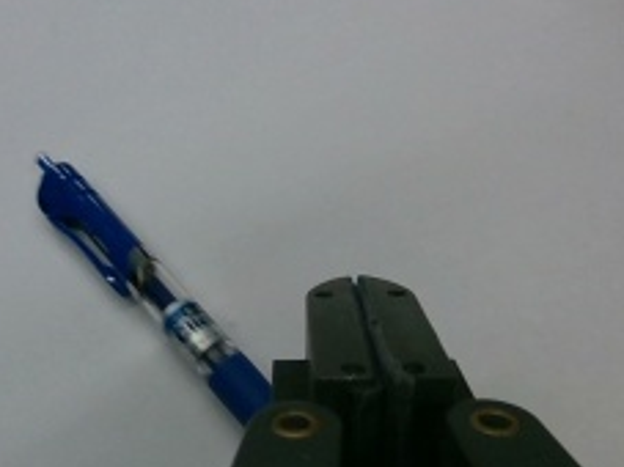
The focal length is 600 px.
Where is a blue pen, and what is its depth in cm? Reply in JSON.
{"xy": [75, 210], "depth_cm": 17.3}
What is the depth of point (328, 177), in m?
0.19
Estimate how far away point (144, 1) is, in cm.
24.2
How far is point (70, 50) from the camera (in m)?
0.23
